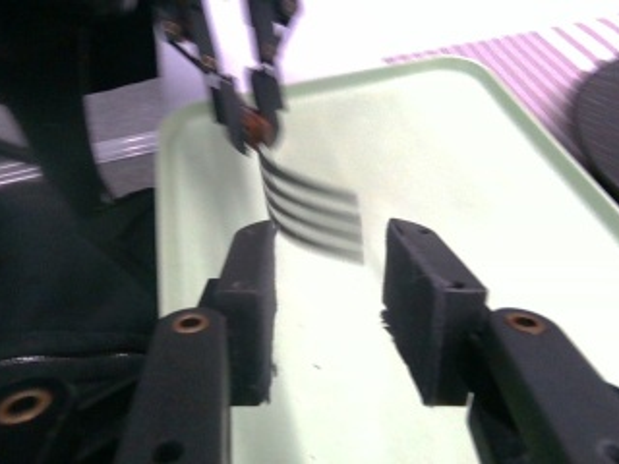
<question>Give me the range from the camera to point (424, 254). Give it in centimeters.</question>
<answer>9 cm</answer>
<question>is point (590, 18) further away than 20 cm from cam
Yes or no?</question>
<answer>yes</answer>
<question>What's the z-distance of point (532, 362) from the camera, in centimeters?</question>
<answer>6 cm</answer>
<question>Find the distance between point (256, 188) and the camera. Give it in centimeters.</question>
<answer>29 cm</answer>
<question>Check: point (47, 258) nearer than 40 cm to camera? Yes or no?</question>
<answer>yes</answer>
